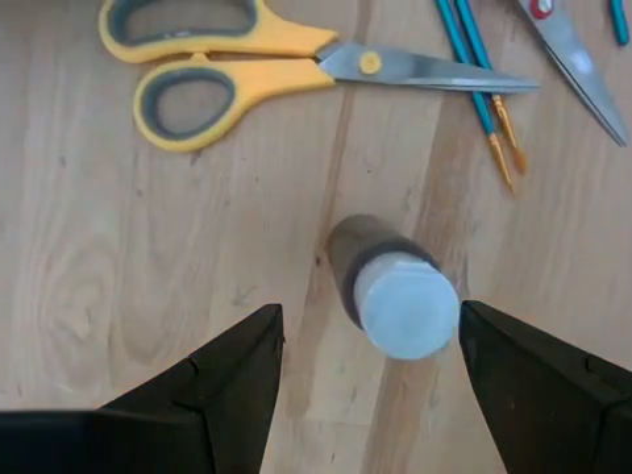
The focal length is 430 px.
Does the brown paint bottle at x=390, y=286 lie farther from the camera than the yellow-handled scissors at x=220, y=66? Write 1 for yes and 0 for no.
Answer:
0
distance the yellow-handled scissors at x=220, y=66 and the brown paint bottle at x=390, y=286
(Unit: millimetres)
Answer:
roughly 130 mm
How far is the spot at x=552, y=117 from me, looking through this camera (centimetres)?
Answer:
I'd estimate 20.6 cm.
